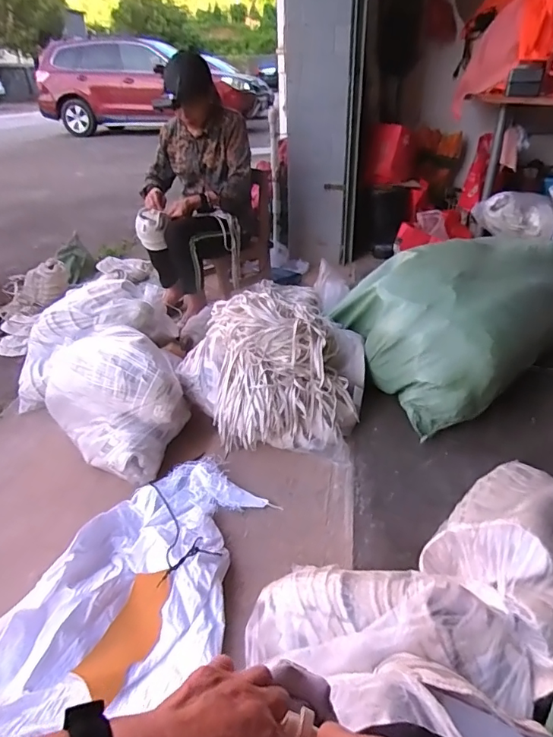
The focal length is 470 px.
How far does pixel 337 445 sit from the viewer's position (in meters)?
1.281

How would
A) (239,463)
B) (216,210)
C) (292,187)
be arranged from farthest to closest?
(292,187), (216,210), (239,463)

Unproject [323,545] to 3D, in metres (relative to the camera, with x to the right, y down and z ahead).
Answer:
(0.107, 0.399, 1.068)

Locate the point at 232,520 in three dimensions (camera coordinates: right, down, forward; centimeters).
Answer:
(-10.5, 35.8, 111.3)

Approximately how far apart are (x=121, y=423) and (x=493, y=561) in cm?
93.6

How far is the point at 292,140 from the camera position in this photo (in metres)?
2.414

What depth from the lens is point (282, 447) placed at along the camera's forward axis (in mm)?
1300

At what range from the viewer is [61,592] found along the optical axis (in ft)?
3.066

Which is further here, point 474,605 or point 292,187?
point 292,187

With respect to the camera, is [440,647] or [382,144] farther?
[382,144]

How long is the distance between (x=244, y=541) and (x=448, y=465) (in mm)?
576

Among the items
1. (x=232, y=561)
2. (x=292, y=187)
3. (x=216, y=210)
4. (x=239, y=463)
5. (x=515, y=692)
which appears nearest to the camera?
(x=515, y=692)

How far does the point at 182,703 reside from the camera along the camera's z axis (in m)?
0.301

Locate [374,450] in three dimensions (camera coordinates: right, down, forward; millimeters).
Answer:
(272, 228, 1311)

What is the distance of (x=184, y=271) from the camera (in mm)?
2074

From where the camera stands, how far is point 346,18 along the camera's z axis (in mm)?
2035

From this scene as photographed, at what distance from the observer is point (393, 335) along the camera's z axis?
4.456 feet

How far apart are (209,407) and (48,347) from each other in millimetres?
648

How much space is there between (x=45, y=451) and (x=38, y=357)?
0.382m

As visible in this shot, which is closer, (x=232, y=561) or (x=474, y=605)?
(x=474, y=605)

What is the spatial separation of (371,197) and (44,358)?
1.930m

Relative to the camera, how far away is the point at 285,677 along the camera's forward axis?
1.350 feet

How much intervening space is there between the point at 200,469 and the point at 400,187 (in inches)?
82.15
